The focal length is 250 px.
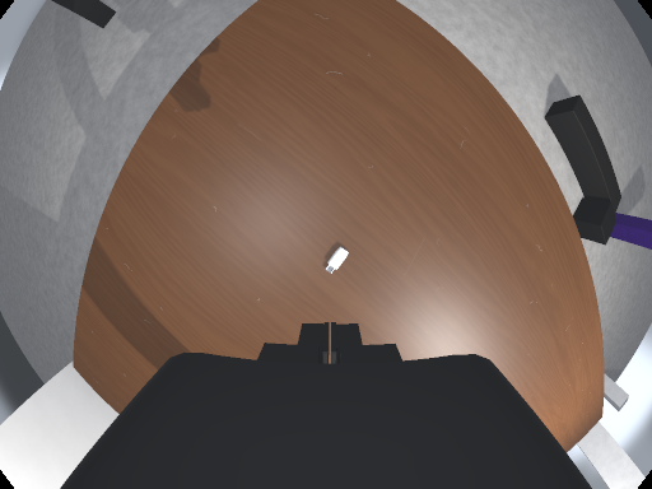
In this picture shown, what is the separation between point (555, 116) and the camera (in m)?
0.666

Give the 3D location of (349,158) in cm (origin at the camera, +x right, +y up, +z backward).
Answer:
(2.3, 8.3, -22.7)

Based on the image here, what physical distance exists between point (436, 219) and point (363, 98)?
14.4 cm

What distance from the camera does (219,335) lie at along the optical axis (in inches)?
10.75

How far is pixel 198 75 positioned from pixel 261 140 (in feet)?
0.394

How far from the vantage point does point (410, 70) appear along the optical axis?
204mm

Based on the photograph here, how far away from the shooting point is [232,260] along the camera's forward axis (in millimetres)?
251

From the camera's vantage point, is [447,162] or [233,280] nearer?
[447,162]

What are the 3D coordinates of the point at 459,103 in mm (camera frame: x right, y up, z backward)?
(144, 152, -210)

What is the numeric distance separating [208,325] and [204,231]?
4.66 inches

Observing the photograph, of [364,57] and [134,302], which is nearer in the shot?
[364,57]

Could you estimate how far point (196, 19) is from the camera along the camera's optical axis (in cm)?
67.9

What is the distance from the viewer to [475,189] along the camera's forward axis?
0.754 ft

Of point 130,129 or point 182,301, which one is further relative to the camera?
point 130,129

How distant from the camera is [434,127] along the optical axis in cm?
21.7

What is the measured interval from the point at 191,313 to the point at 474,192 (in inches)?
14.18

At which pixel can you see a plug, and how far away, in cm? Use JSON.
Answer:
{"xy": [336, 259], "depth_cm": 24.3}

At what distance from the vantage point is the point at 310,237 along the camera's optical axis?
0.244 m
